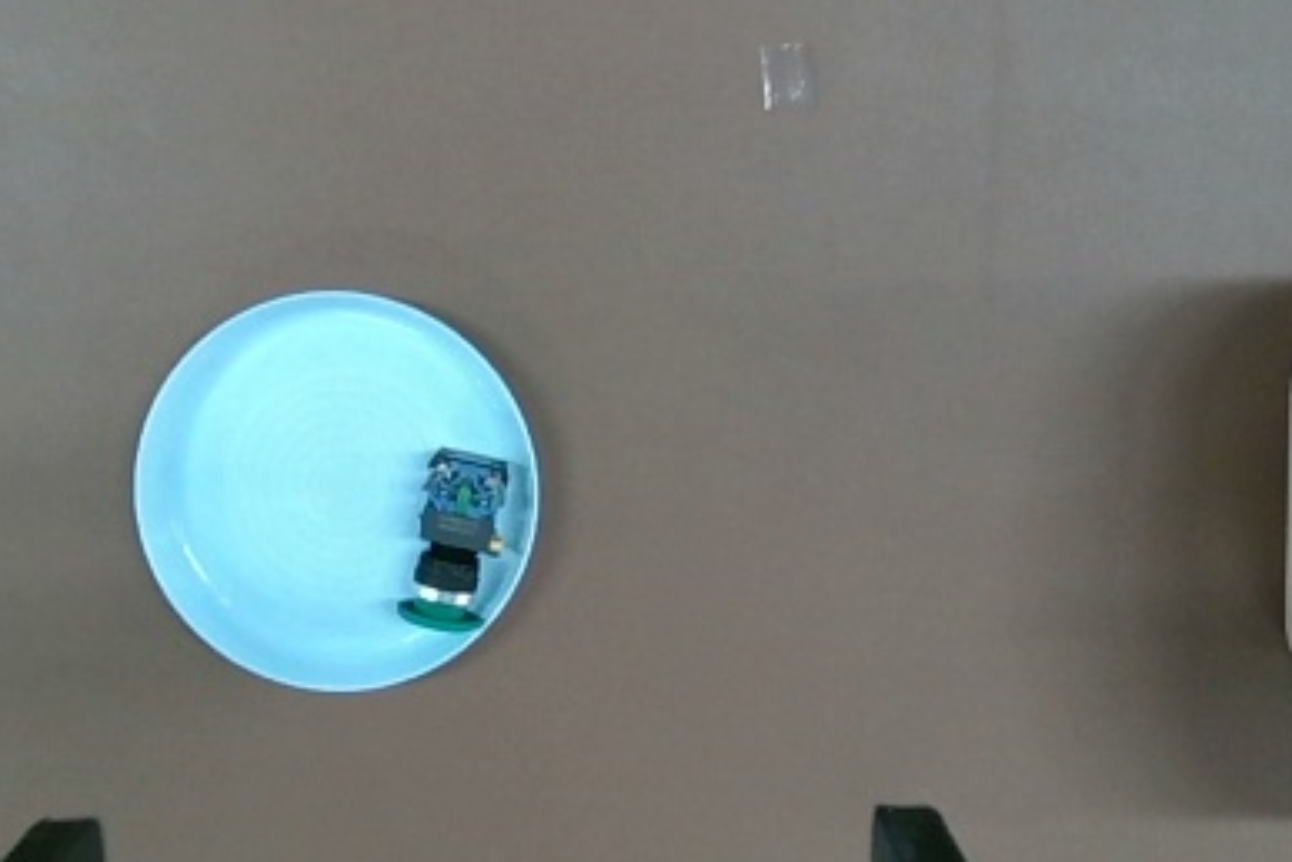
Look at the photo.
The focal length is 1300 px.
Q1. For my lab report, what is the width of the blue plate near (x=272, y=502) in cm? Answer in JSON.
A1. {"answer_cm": 18.4}

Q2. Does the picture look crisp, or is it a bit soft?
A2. The picture is a bit soft, with fine details slightly blurred.

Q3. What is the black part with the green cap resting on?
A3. It is resting on a round, light blue plate.

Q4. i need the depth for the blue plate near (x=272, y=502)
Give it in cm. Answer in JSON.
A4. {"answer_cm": 59.8}

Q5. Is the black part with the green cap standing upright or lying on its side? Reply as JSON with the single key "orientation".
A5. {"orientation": "lying on its side"}

